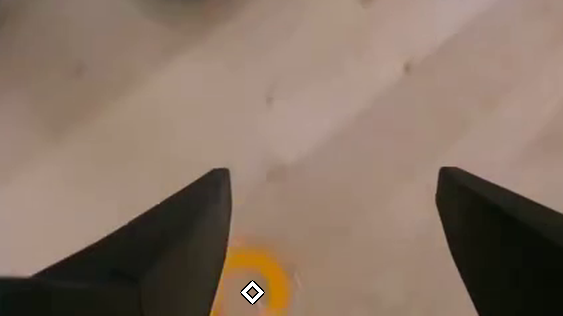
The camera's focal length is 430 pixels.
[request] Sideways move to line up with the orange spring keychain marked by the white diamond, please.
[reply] 3.1 centimeters to the left
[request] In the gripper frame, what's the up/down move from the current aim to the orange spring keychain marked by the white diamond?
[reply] 11.7 centimeters down
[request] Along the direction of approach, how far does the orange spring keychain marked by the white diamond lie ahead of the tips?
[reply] 8.7 centimeters
